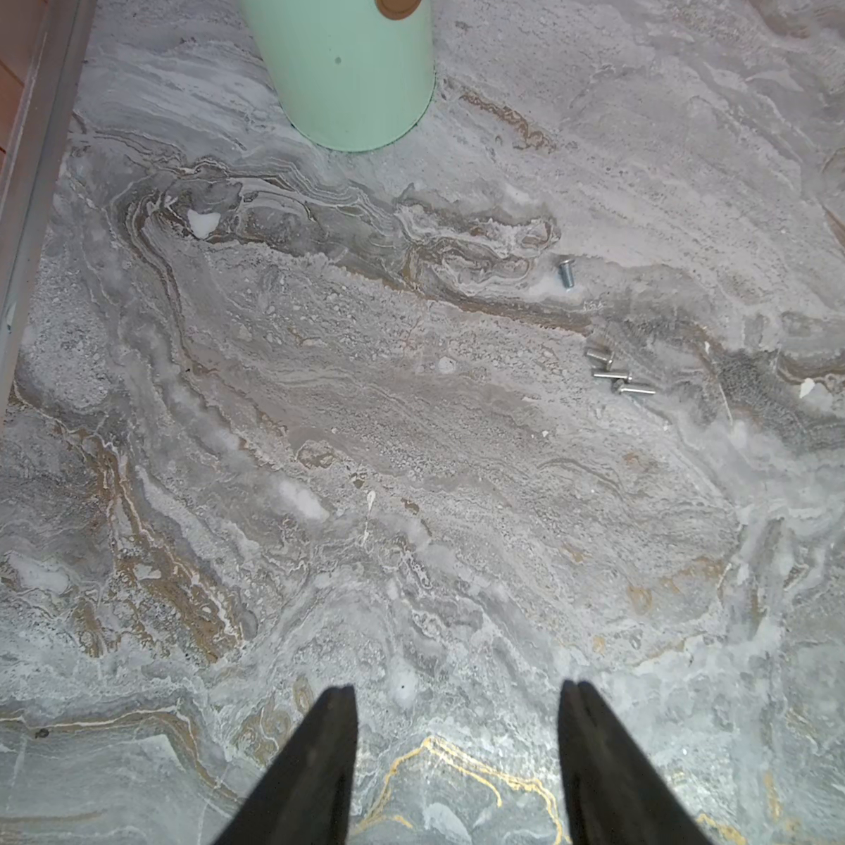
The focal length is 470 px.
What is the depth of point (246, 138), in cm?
30.9
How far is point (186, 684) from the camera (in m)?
0.263
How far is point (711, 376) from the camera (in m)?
0.282
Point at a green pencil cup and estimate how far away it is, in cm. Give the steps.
Location: (349, 63)
Opposite edges: (270, 76), (434, 76)
Apparent span = 434 − 270 = 164 px
Actual span ≈ 9.5 cm
Depth = focal length × actual span / apparent span = 470 × 9.5 / 164 = 27.2 cm
